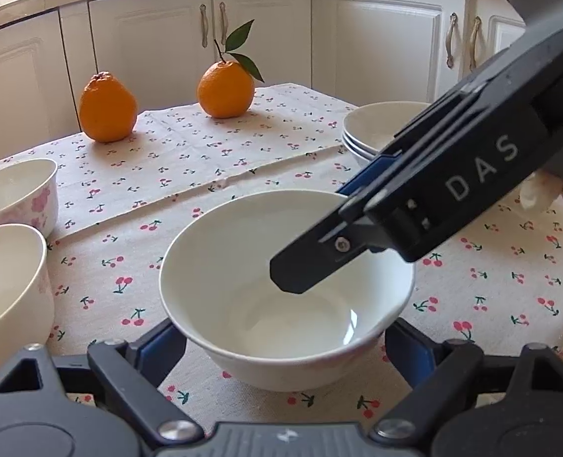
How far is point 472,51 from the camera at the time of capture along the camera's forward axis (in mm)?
728

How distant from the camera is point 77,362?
3.46 inches

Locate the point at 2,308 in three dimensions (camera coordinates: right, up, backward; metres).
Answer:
(-0.192, -0.054, -0.198)

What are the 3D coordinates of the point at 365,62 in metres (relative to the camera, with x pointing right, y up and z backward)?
(0.260, 0.517, -1.054)

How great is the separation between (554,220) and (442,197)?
0.964 ft

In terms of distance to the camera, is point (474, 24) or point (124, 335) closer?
point (124, 335)

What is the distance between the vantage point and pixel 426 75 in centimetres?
87.8

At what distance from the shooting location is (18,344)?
0.148 metres

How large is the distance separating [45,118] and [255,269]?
3.353 ft

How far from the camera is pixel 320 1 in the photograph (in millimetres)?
1098

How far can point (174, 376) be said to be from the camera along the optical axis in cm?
17.4

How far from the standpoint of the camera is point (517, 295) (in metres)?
0.208

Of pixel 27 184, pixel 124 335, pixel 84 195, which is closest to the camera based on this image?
pixel 124 335

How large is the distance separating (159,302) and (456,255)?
0.205m

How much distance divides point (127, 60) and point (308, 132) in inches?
31.00

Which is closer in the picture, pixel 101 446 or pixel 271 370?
pixel 101 446

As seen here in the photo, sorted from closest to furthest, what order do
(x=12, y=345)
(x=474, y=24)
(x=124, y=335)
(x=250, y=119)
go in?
(x=12, y=345), (x=124, y=335), (x=250, y=119), (x=474, y=24)

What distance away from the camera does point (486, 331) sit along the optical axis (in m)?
0.186

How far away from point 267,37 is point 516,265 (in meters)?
1.147

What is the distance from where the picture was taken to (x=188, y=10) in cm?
95.6

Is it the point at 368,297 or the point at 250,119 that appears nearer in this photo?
the point at 368,297

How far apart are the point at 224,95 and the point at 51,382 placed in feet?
1.487

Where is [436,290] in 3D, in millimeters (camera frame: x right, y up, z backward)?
(98, -39, -218)
